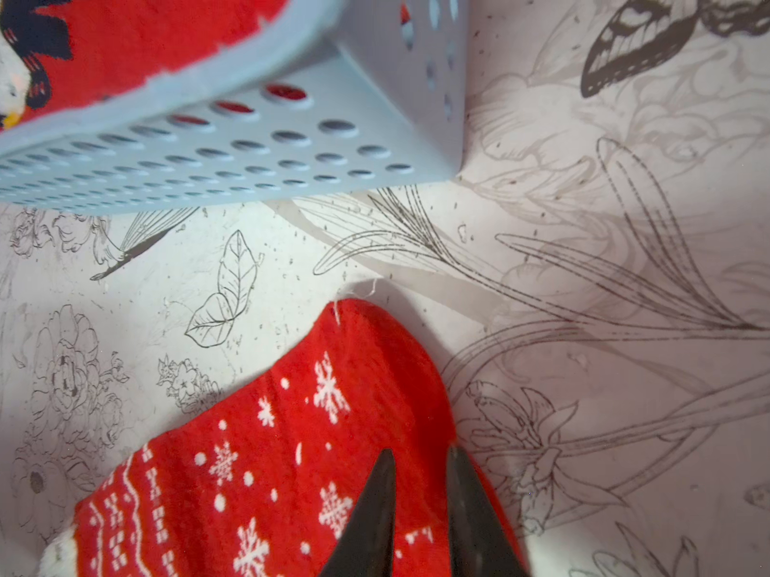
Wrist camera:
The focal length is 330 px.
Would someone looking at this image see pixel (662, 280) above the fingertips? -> yes
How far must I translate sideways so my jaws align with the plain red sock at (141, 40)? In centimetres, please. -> 11.8 centimetres to the left
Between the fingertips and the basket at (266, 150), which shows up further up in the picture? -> the basket at (266, 150)
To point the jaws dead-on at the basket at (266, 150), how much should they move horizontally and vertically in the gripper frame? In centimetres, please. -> 4.4 centimetres to the left; 7.8 centimetres up
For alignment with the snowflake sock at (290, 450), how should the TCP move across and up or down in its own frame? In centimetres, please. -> 5.3 centimetres to the left; 2.8 centimetres down
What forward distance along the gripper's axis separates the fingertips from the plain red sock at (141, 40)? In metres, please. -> 0.100 metres
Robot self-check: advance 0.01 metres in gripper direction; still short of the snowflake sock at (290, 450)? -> yes
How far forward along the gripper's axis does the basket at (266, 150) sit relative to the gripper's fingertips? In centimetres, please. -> 3.6 centimetres
